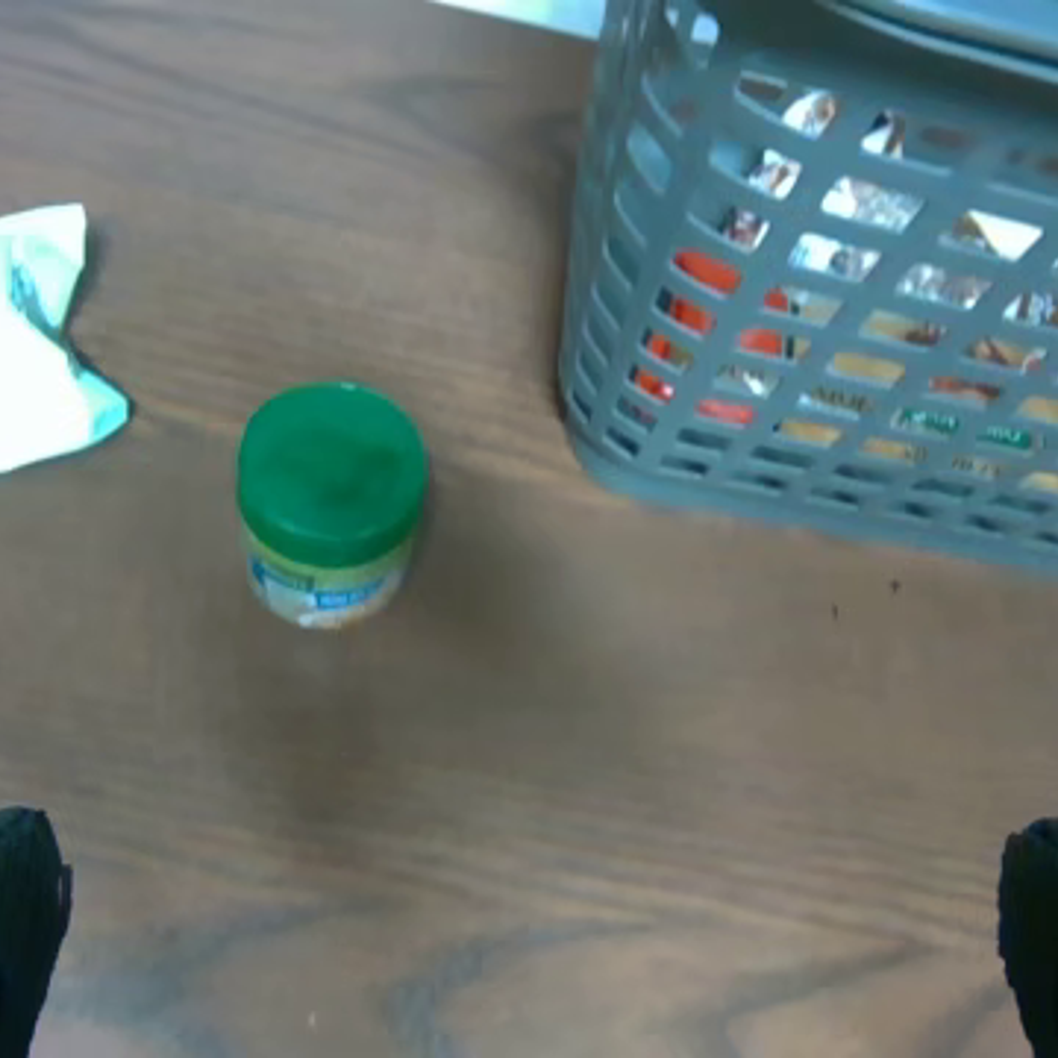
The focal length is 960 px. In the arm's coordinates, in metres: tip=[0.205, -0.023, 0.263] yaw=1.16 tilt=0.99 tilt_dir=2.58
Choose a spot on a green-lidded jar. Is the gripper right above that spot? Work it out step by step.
Green-lidded jar: at (330, 459)
Spot straight below the gripper: (350, 1009)
Gap right in the picture ≈ -0.029 m
Gap up in the picture ≈ 0.167 m
Picture right, in the arm's axes = (cos(yaw), sin(yaw)) = (cos(1.16), sin(1.16)) = (0.399, 0.917)
Picture up, in the arm's axes = (-sin(yaw), cos(yaw)) = (-0.917, 0.399)
Move = gap right * picture right + gap up * picture up = -0.029 * (0.399, 0.917) + 0.167 * (-0.917, 0.399) = (-0.165, 0.040) m
New position = tip + move = (0.205, -0.023) + (-0.165, 0.040) = (0.040, 0.017) m
Length of the move = sqrt((-0.165)^2 + 0.040^2) = 0.170 m
Lined up (within 0.02 m)? 0.170 >= 0.02, so no
